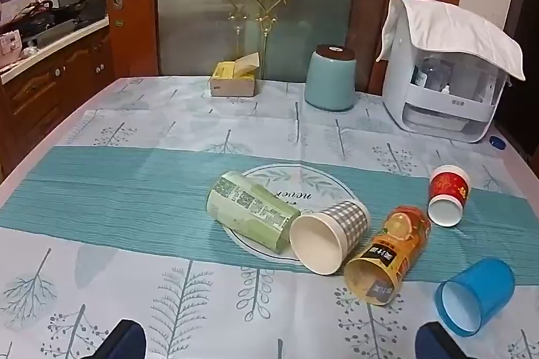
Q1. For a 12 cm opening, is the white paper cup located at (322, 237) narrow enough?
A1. Yep.

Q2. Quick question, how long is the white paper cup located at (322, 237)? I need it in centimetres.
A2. 9.7 cm.

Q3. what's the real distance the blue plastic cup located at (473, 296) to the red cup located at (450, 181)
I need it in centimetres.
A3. 21.0 cm.

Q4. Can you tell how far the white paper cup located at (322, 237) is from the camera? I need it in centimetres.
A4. 35.8 cm.

